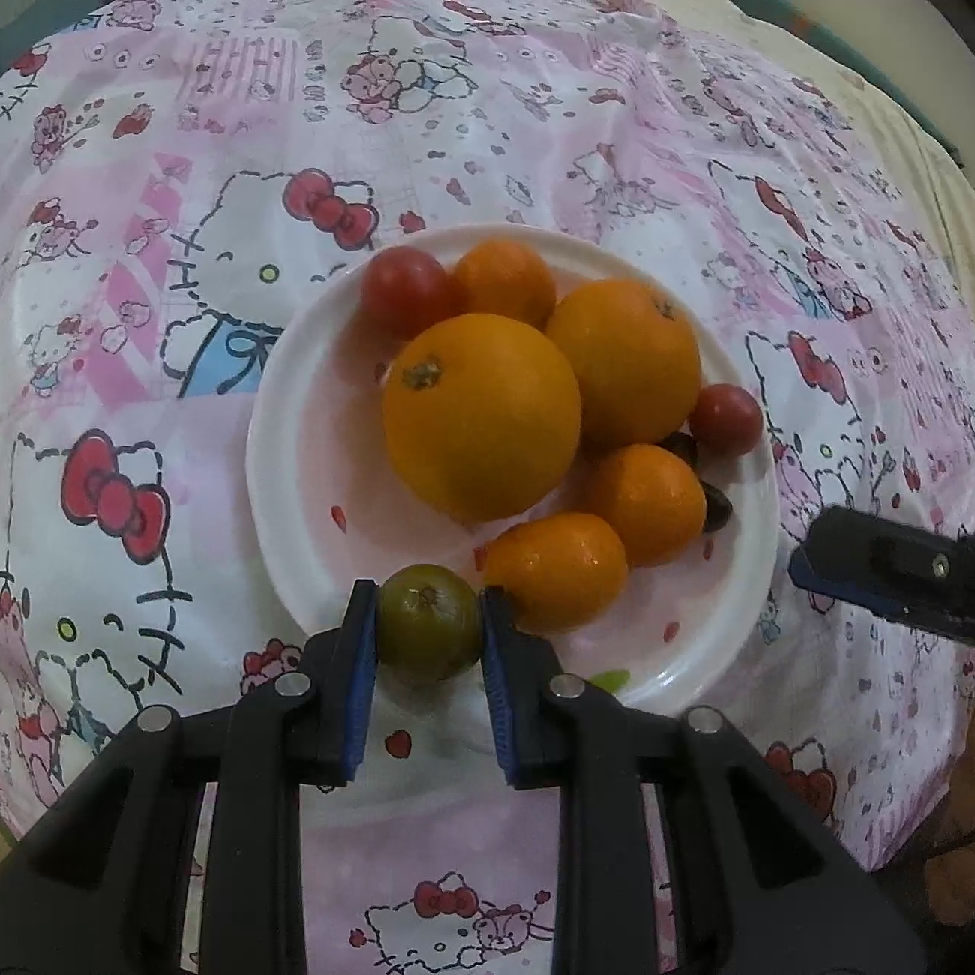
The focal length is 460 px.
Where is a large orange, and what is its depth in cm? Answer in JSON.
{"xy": [480, 400], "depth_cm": 11.5}
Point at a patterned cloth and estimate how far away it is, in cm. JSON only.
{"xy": [167, 174], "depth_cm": 17.6}
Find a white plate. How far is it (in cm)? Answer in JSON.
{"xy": [334, 516], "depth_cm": 14.6}
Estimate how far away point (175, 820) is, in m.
0.05
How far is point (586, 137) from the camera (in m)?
0.21
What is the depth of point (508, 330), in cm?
12.1
